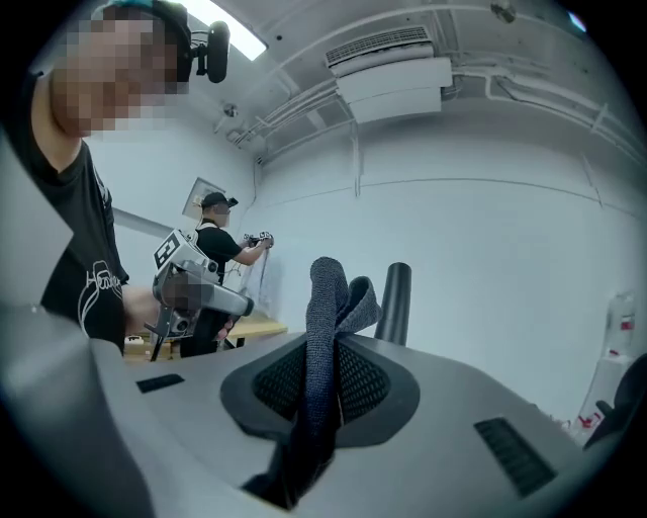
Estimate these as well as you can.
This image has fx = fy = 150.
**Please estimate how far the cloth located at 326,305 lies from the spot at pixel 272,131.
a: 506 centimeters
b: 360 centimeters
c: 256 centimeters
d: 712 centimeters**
c

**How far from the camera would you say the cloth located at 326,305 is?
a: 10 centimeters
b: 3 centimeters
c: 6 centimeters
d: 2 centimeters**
a

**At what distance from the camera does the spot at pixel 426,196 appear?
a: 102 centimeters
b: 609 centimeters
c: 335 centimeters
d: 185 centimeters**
a

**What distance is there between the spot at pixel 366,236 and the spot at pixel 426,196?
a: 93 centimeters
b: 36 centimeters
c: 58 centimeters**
c

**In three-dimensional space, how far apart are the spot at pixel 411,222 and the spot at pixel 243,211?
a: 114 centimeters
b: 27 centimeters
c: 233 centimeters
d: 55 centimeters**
c

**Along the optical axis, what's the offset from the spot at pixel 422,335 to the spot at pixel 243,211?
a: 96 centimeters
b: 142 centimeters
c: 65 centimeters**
b

